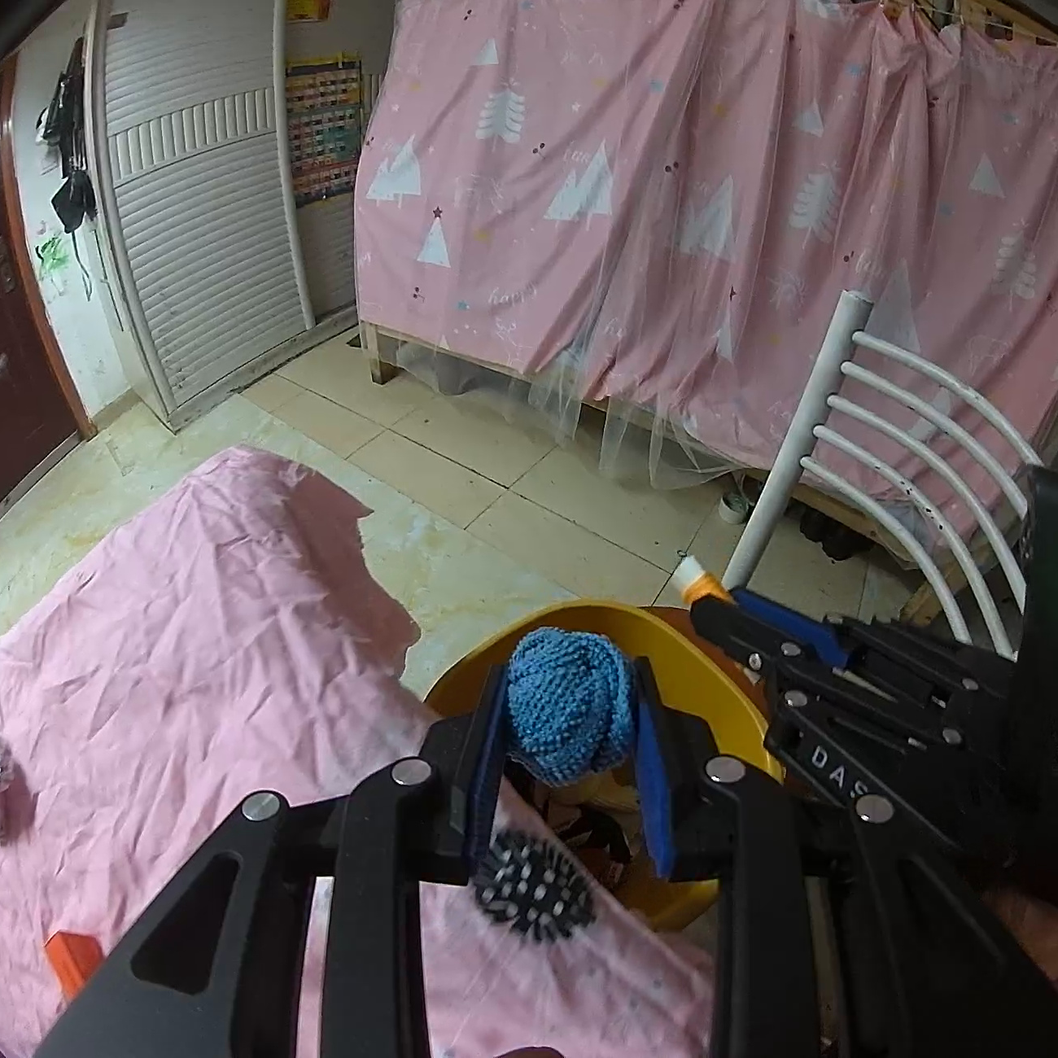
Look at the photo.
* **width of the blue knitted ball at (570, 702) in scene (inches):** 1.0
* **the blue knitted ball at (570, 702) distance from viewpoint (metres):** 0.100
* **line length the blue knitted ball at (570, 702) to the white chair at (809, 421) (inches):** 17.4
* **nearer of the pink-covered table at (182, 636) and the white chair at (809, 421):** pink-covered table
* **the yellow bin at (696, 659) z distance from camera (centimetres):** 34.5
